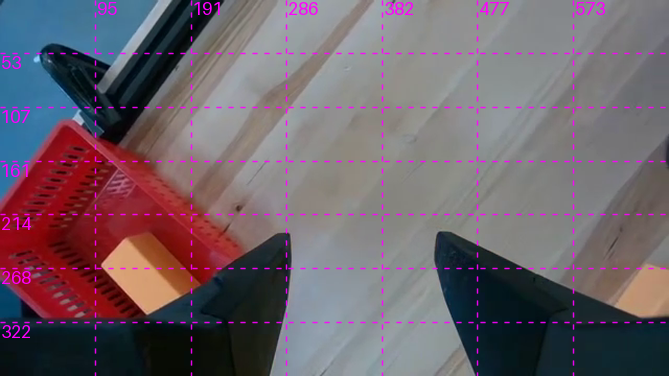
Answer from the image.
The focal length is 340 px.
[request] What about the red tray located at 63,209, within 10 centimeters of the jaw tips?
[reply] nope
